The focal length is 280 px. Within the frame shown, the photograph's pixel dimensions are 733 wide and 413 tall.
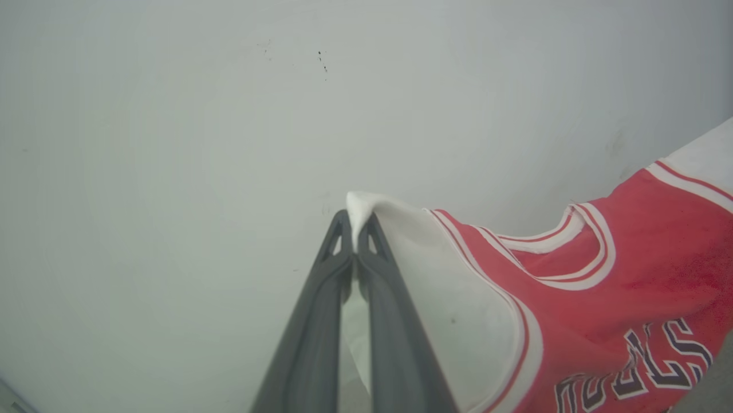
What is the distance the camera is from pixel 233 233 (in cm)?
53.4

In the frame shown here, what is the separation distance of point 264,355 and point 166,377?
0.22 m

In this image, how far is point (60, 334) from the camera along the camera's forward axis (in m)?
0.53

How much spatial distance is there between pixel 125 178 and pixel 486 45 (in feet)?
2.29

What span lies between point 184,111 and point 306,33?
0.24 metres

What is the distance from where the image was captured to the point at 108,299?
0.53 metres

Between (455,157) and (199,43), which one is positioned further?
(455,157)

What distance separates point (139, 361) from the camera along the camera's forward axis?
57.1cm

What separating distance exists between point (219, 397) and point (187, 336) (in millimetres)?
180

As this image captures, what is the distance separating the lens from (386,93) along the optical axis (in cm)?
51.3

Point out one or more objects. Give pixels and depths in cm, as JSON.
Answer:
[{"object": "plain pale wall", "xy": [172, 115], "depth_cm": 46.6}]

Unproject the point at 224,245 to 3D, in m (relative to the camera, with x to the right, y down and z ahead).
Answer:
(-0.268, 0.091, 0.537)

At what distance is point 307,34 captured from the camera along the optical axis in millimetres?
467

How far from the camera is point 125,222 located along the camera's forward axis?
0.50 m

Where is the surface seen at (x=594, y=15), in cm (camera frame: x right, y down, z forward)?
(46.7, -36.8, 53.4)

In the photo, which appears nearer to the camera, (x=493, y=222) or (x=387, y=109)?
(x=387, y=109)

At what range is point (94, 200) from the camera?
0.48m

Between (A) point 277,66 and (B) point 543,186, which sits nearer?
(A) point 277,66
